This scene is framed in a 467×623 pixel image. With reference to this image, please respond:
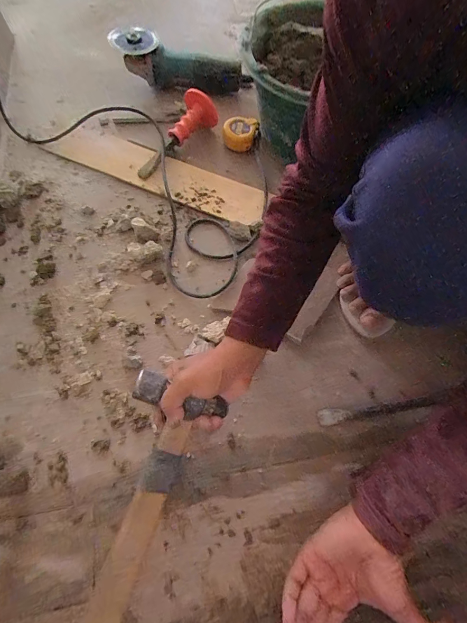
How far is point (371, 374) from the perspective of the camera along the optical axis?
18.37 inches

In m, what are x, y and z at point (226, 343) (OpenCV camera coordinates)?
(-0.007, 0.036, 0.368)

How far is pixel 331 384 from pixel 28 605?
0.440 meters

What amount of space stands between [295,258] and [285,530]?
32.5 cm

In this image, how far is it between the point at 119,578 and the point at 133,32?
0.843m

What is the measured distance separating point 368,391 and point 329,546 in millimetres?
201

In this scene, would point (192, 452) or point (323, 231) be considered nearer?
point (323, 231)

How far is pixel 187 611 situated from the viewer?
1.169 ft

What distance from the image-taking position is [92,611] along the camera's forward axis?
13.87 inches

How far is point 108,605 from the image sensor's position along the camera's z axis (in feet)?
1.165

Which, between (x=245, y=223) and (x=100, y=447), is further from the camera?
(x=245, y=223)

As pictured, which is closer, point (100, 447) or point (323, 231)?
point (323, 231)

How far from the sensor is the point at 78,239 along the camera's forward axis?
0.534 metres

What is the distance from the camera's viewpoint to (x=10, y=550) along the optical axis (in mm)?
375

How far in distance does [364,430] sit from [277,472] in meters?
0.128

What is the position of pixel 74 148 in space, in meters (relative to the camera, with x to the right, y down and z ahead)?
(-0.291, -0.298, 0.595)

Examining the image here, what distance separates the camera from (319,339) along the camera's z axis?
48.9 centimetres

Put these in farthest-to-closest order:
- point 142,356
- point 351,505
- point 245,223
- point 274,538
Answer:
point 245,223, point 142,356, point 274,538, point 351,505

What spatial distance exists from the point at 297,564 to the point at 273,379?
0.211 meters

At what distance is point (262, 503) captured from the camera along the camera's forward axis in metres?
0.403

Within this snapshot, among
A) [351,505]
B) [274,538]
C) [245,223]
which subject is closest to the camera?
[351,505]

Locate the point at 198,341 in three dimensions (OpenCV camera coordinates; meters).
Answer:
(-0.050, 0.044, 0.470)

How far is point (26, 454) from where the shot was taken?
41.1 cm
